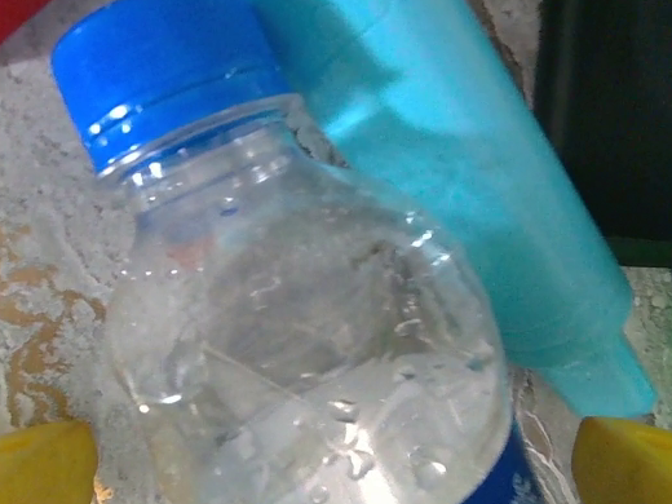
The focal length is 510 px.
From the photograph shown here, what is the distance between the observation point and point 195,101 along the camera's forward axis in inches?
2.43

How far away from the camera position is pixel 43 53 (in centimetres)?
8.7

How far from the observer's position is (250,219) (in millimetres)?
62

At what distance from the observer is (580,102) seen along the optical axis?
11.7 cm

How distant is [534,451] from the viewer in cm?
13.8

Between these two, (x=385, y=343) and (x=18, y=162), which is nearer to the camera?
(x=385, y=343)

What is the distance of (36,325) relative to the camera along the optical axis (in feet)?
0.297

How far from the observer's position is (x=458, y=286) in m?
0.070

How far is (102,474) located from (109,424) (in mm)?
10

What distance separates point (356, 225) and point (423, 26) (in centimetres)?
3.6

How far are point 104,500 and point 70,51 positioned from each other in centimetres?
8.3

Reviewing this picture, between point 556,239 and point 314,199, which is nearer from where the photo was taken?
point 314,199

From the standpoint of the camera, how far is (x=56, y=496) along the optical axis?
81mm

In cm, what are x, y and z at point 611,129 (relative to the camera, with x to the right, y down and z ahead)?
(5.8, -2.6, 10.8)

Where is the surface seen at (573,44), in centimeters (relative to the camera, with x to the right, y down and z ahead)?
(5.6, -4.9, 12.0)

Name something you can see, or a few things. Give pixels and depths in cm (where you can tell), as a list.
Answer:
- clear bottle (304, 371)
- teal stick (472, 203): 8.9 cm

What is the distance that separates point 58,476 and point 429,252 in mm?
70

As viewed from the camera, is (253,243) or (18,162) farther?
(18,162)
